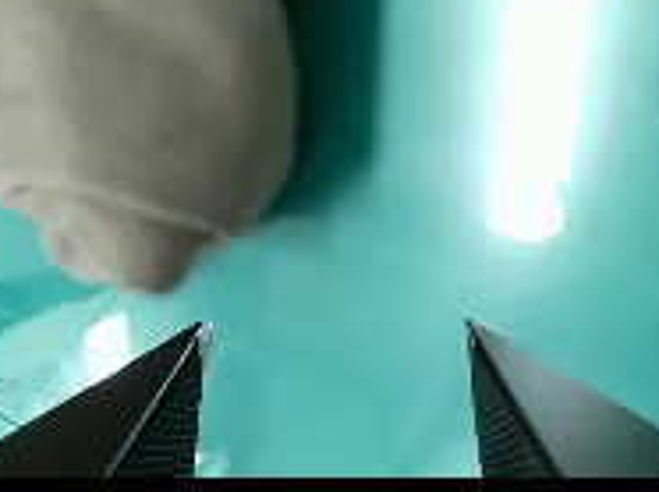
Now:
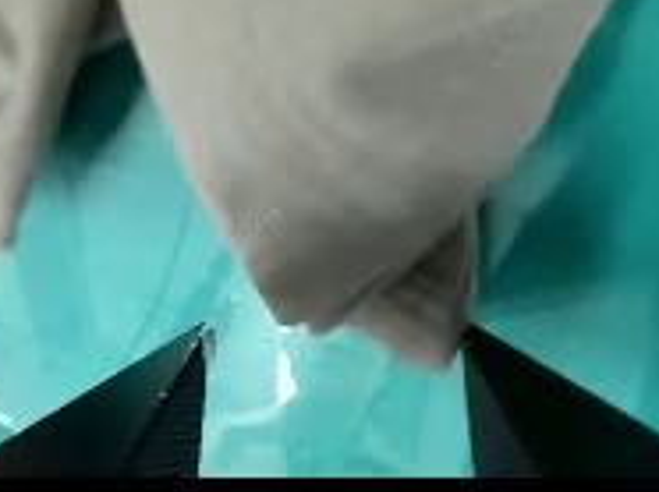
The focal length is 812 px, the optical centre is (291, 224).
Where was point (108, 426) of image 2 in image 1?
on the gripper
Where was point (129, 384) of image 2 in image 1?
on the gripper
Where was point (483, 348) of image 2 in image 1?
on the gripper
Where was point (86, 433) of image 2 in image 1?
on the gripper
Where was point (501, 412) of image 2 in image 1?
on the gripper
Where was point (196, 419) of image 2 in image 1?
on the gripper
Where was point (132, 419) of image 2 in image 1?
on the gripper
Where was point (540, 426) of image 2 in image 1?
on the gripper
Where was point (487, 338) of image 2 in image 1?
on the gripper
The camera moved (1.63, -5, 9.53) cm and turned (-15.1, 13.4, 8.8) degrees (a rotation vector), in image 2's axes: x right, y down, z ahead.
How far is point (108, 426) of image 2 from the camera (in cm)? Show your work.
Match in image 1: it moves with the camera, so can't triangulate
Depth by eye ≈ 11.9 cm
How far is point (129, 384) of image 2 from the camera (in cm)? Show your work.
Match in image 1: it moves with the camera, so can't triangulate
Depth by eye ≈ 13.5 cm
